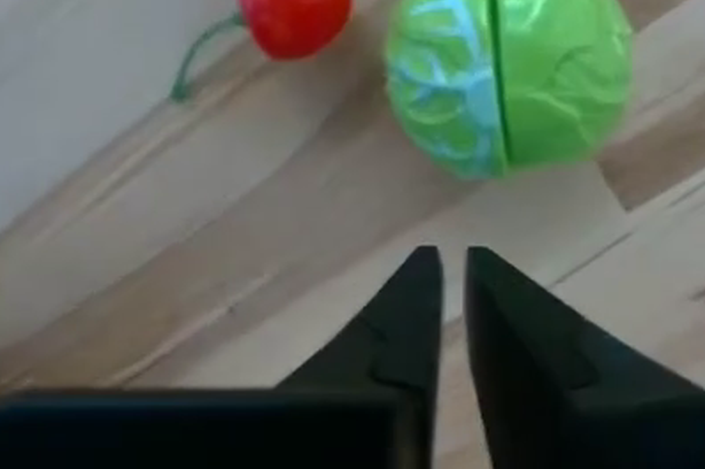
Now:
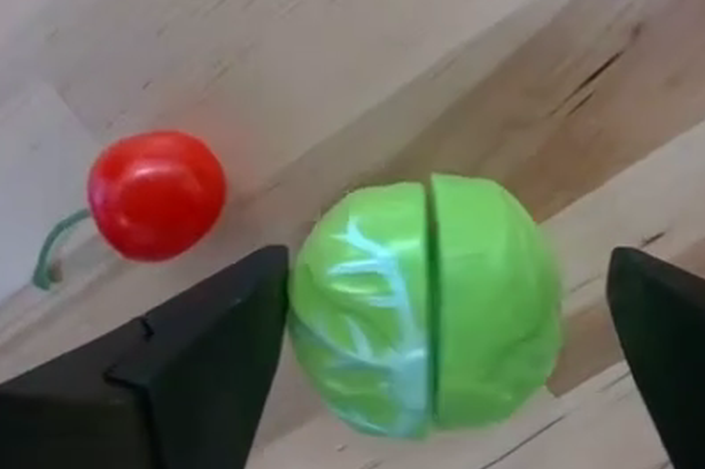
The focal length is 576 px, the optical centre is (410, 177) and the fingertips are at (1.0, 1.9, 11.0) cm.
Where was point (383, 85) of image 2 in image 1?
out of view
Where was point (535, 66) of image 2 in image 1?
out of view
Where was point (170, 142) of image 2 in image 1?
out of view
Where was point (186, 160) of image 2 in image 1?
out of view
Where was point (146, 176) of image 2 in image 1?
out of view
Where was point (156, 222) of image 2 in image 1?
[294, 21]
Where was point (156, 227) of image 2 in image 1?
[294, 26]
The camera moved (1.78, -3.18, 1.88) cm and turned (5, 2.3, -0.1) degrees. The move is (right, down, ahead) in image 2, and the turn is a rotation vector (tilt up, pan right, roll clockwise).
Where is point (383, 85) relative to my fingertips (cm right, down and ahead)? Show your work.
In image 1: out of view, so can't triangulate
Estimated depth ~ 12.1 cm
Right of the camera = (x - centre x) * depth / focal length = (383 - 410) * 12.1 / 576 = -0.6 cm
Down from the camera = (y - centre y) * depth / focal length = (85 - 177) * 12.1 / 576 = -1.9 cm
Offset = (right, down, depth) - fingertips = (-0.6, -1.9, 12.1) - (1.0, 1.9, 11.0) = (-1.6, -3.8, 1.1) cm
Between the fingers? no
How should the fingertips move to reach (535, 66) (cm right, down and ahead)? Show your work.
In image 1: out of view, so can't triangulate
Estimated depth ~ 12.2 cm
Right of the camera = (x - centre x) * depth / focal length = (535 - 410) * 12.2 / 576 = 2.6 cm
Down from the camera = (y - centre y) * depth / focal length = (66 - 177) * 12.2 / 576 = -2.4 cm
Offset = (right, down, depth) - fingertips = (2.6, -2.4, 12.2) - (1.0, 1.9, 11.0) = (1.6, -4.3, 1.2) cm
Between the fingers? no
